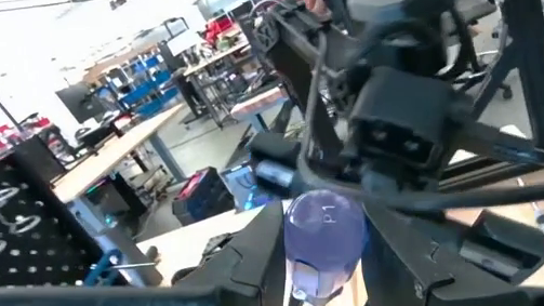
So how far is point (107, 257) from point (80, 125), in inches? 184.2
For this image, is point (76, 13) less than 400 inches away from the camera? Yes
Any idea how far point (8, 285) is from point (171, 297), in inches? 17.0
